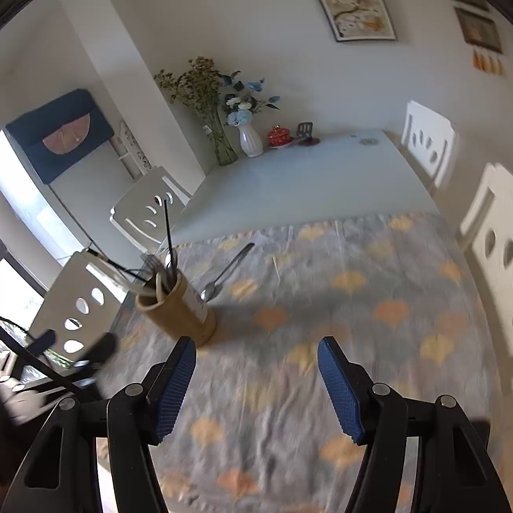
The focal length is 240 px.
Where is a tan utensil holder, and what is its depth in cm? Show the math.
Location: (182, 314)
Opposite edges: (159, 328), (199, 296)
Size in pixels = √((199 − 159)² + (328 − 296)²) = 51 px
Real size ≈ 8.3 cm
Distance = focal length × real size / size in pixels = 240 × 8.3 / 51 = 39.1 cm
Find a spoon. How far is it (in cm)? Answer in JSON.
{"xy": [210, 291], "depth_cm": 49.0}
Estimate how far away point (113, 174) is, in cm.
111.3
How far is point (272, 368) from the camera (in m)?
0.340
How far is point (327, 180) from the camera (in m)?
0.637
